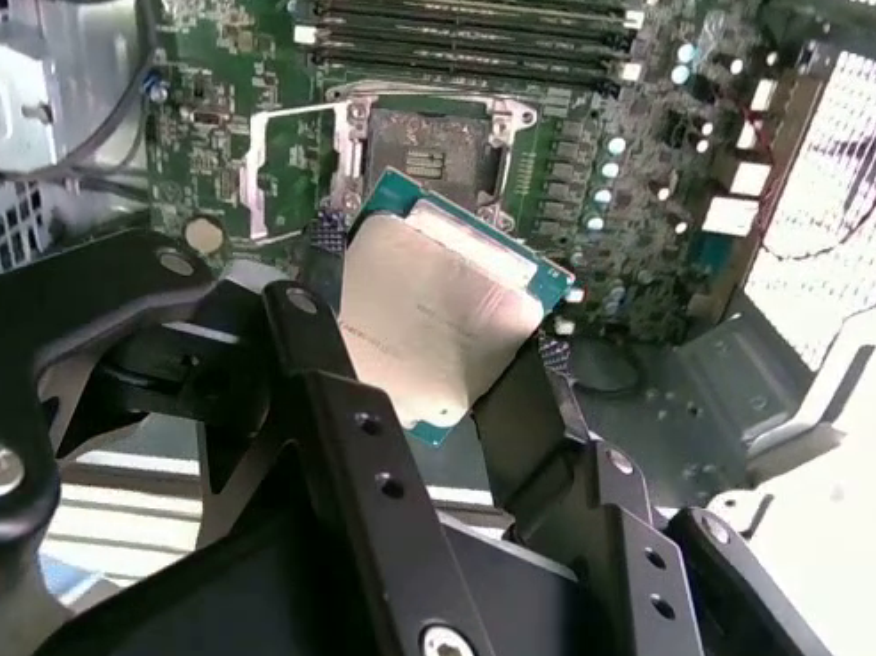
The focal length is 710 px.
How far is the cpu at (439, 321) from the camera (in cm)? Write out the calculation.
Real size ≈ 4.2 cm
Opposite edges: (343, 261), (509, 365)
Apparent size = sqrt((509 - 343)^2 + (365 - 261)^2) = 196 px
Distance = focal length * real size / apparent size = 710 * 4.2 / 196 = 15.2 cm
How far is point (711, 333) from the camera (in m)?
0.348
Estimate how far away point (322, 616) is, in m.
0.069
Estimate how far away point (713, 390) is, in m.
0.321
